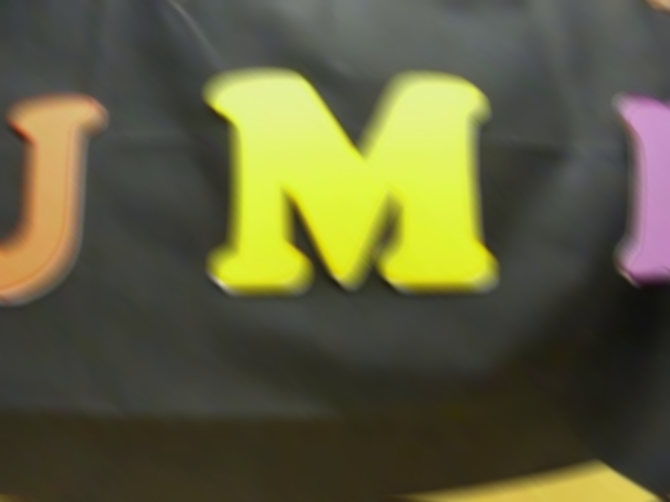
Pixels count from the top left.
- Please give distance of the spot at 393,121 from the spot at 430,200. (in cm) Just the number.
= 12
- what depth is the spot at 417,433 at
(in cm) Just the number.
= 64
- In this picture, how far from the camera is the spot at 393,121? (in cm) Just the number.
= 63
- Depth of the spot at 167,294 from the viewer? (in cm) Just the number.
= 58
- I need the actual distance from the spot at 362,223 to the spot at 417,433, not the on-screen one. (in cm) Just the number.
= 32
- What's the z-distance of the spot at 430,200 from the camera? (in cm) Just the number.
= 64
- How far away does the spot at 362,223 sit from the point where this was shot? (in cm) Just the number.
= 63
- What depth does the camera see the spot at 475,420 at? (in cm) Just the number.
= 67
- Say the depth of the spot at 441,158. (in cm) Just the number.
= 64
